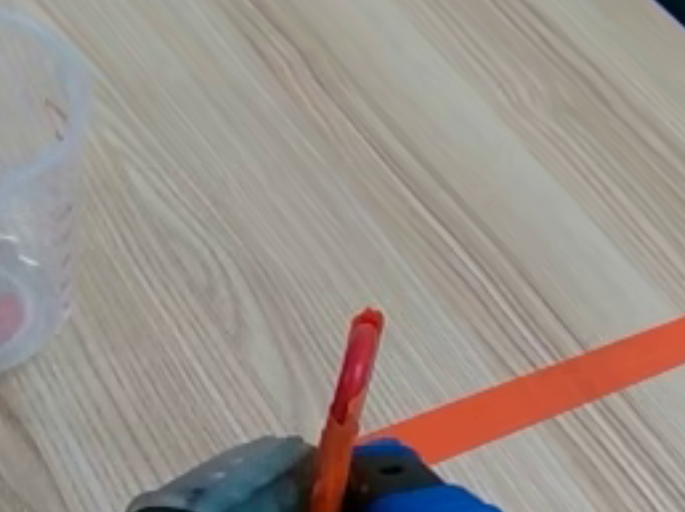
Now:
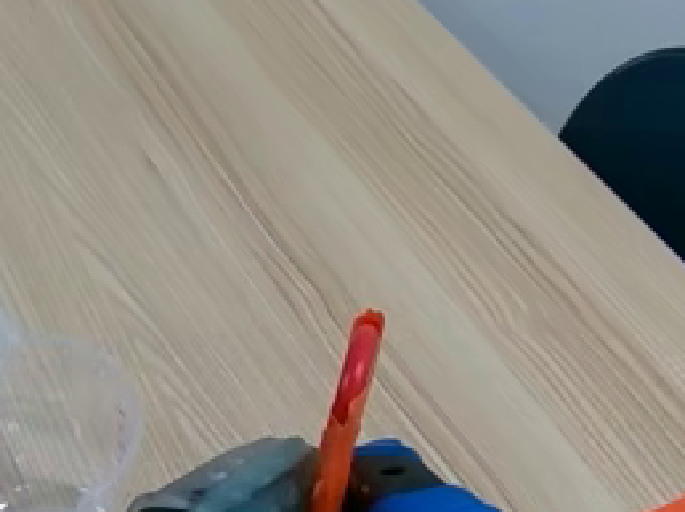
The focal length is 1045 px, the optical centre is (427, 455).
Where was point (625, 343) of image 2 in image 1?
[659, 134]
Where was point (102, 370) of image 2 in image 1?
[34, 46]
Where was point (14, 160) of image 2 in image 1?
out of view
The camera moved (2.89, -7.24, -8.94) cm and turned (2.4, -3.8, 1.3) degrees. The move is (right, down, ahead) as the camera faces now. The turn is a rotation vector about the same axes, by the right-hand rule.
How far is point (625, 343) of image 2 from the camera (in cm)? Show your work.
In image 1: (659, 134)
Lens distortion: small
With the camera's turn undone = (659, 134) rotated by (-2.4, 3.8, -1.3) degrees = (723, 170)
Parallax in y = 170 − 343 = -173 px
Pixels from centre = 170 − 455 = -285 px
Depth = (focal length × move down − pixels from centre × move ahead) ÷ parallax = (1045 × (-7.24) − (-285) × (-8.94)) ÷ (-173) = (-7565.8 − 2547.9) ÷ (-173) = -10113.7 ÷ (-173) = 58.5 cm
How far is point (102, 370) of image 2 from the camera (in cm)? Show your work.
In image 1: (34, 46)
Lens distortion: small
With the camera's turn undone = (34, 46) rotated by (-2.4, 3.8, -1.3) degrees = (108, 112)
Parallax in y = 112 − 370 = -258 px
Pixels from centre = 112 − 455 = -343 px
Depth = (focal length × move down − pixels from centre × move ahead) ÷ parallax = (1045 × (-7.24) − (-343) × (-8.94)) ÷ (-258) = (-7565.8 − 3066.42) ÷ (-258) = -10632.22 ÷ (-258) = 41.2 cm
